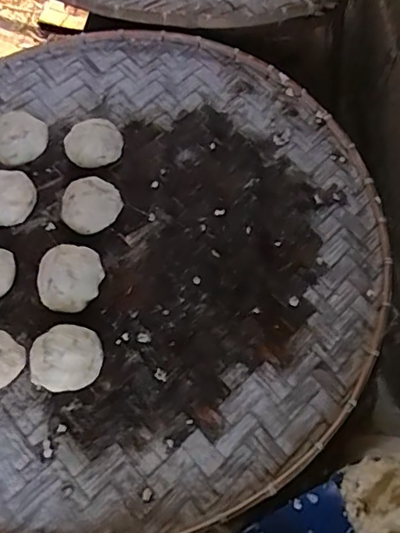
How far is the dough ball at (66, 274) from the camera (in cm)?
64.4
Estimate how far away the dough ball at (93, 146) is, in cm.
74.8
